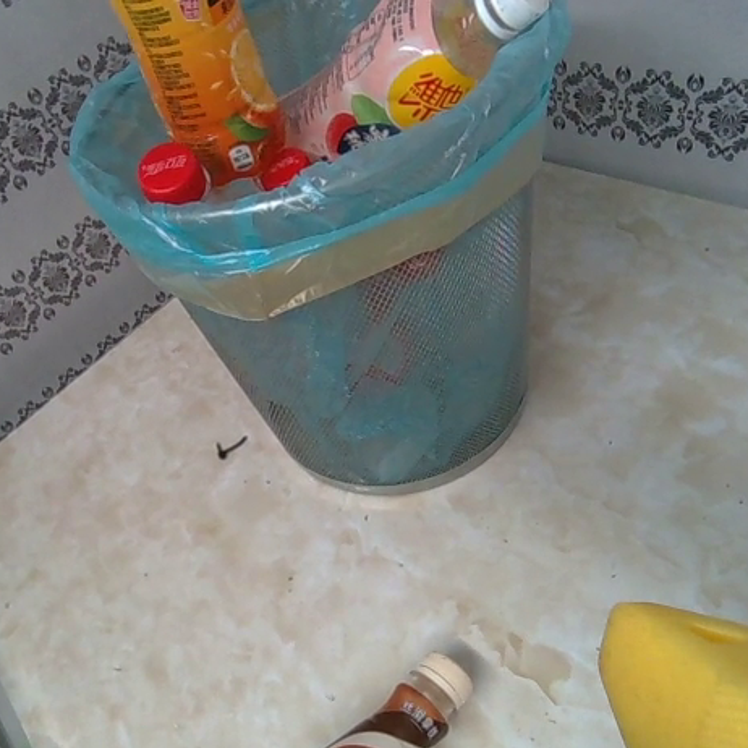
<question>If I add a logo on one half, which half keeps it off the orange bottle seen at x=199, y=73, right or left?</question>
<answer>Right.</answer>
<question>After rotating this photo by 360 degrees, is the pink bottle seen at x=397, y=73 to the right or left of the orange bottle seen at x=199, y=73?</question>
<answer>Right.</answer>
